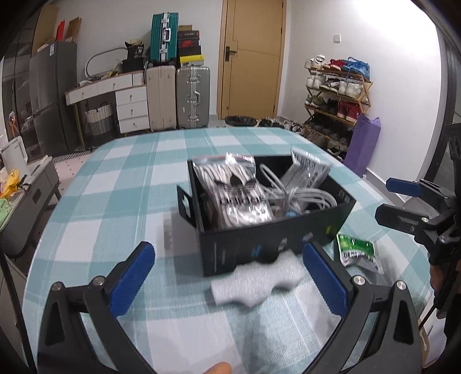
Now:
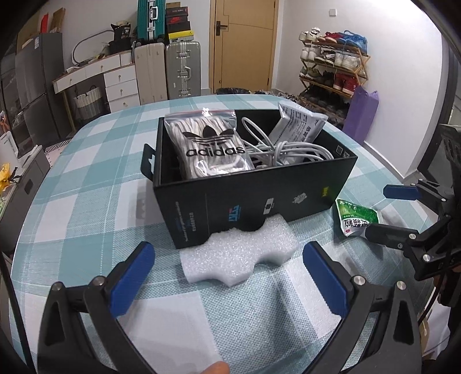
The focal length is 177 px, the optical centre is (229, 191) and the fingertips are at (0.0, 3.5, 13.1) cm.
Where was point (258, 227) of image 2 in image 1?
[273, 260]
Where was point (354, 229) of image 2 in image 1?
[352, 259]
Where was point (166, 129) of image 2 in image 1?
[196, 173]
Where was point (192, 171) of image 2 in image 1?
[225, 217]
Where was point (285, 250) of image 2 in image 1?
[295, 278]
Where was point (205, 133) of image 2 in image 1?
[232, 182]
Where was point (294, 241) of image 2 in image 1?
[302, 271]
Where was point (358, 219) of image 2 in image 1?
[355, 251]
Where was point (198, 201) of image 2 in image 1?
[232, 243]
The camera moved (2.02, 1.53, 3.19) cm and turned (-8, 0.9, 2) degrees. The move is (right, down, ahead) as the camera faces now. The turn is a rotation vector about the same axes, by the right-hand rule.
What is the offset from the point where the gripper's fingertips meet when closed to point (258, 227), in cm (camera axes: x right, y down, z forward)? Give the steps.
Same point in image 1: (273, 260)
Lens distortion: too large to triangulate
Depth ≈ 15.6 cm
Right of the camera = (x - centre x) * depth / focal length = (258 - 229) * 15.6 / 177 = 2.6 cm
Down from the camera = (y - centre y) * depth / focal length = (227 - 191) * 15.6 / 177 = 3.2 cm
From the fingertips = (right, down, depth) - fingertips = (2.6, 3.2, 15.6) - (0.0, 3.5, 13.1) = (2.6, -0.3, 2.5) cm
Would the fingertips close on that exact spot? no
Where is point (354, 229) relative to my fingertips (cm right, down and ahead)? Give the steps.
Same point in image 1: (352, 259)
Lens distortion: too large to triangulate
Depth ≈ 14.7 cm
Right of the camera ≈ 13.0 cm
Down from the camera ≈ 4.0 cm
From the fingertips = (right, down, depth) - fingertips = (13.0, 4.0, 14.7) - (0.0, 3.5, 13.1) = (13.0, 0.5, 1.6) cm
Would the fingertips close on that exact spot? no
